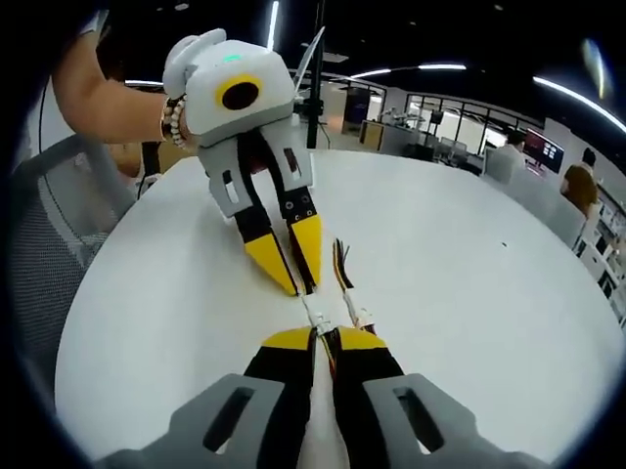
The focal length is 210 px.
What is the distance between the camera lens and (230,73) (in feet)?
0.255

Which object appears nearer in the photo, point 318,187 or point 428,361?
point 428,361

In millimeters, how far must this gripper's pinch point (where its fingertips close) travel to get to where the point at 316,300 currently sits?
26

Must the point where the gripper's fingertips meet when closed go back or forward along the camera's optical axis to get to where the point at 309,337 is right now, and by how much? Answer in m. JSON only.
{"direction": "back", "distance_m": 0.027}

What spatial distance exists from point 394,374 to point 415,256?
16.1 cm

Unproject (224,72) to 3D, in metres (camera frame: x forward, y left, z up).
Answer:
(0.076, 0.052, 0.090)

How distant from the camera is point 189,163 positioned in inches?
16.16

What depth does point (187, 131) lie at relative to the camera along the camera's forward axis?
14.7 centimetres

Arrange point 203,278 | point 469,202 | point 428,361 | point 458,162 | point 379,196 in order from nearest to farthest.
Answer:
point 428,361 < point 203,278 < point 379,196 < point 469,202 < point 458,162

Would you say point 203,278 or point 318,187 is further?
point 318,187

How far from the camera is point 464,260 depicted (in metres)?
0.203

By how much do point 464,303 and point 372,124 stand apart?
525.8 cm

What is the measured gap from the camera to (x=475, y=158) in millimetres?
3225

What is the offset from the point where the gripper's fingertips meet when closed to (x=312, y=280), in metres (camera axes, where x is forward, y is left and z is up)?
(0.019, 0.017, 0.024)

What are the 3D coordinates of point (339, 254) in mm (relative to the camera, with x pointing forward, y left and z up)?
(191, -18, -15)

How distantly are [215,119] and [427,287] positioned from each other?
0.211m

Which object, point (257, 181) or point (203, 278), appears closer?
point (203, 278)

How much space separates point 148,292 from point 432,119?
5.222 metres

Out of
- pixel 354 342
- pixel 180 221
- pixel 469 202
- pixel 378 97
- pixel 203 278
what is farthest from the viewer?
pixel 378 97

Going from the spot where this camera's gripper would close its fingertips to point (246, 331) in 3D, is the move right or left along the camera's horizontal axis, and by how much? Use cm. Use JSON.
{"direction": "left", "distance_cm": 5.9}

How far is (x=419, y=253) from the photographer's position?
0.675ft

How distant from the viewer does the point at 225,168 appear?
0.435 ft

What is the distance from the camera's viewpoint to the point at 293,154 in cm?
14.2

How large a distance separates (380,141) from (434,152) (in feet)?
4.951

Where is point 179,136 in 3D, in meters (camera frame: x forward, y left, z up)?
(0.150, 0.139, 0.100)

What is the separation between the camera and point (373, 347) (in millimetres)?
81

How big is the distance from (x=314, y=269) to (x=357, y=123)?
6.069 meters
